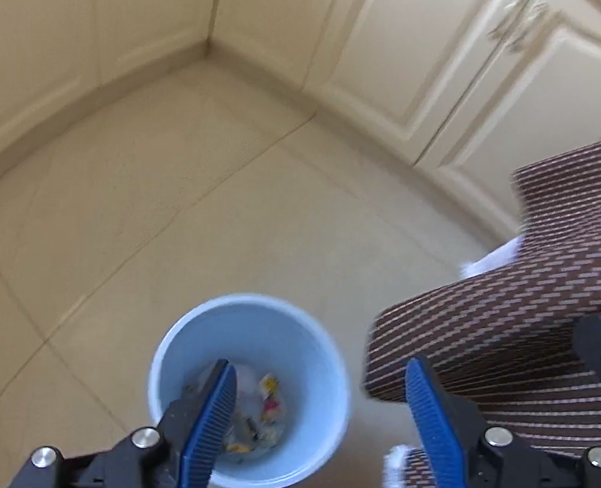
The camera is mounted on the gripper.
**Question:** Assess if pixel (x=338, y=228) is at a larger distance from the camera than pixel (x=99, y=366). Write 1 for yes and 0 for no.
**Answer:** 1

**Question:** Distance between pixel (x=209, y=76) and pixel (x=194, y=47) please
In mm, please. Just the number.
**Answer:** 122

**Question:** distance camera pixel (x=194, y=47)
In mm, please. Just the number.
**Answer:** 1067

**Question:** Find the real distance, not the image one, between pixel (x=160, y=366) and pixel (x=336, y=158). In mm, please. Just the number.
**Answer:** 798

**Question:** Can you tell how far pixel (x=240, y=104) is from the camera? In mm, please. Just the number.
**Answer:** 1054

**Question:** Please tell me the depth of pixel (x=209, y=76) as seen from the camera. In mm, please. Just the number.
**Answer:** 1099

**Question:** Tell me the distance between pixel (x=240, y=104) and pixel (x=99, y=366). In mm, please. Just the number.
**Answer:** 826

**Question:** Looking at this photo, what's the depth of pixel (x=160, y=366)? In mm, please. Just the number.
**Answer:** 379

